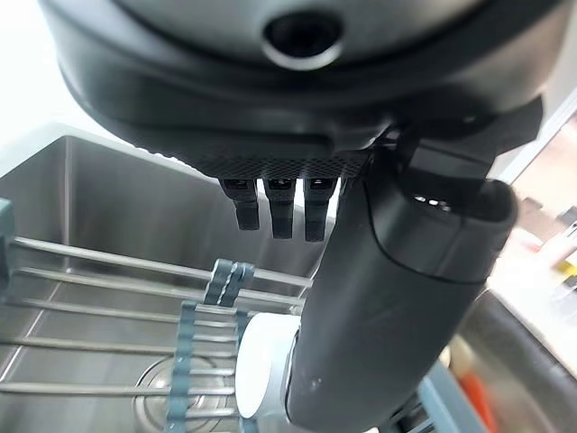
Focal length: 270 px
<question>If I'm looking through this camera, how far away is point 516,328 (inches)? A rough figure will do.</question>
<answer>17 inches</answer>
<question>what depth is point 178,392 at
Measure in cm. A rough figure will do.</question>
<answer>21 centimetres</answer>
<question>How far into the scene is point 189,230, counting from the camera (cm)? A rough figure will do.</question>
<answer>38 centimetres</answer>
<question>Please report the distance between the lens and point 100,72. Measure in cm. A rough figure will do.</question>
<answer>5 centimetres</answer>
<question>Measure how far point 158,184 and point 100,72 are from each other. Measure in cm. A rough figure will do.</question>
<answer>32 centimetres</answer>
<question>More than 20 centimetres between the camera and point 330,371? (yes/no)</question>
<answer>no</answer>
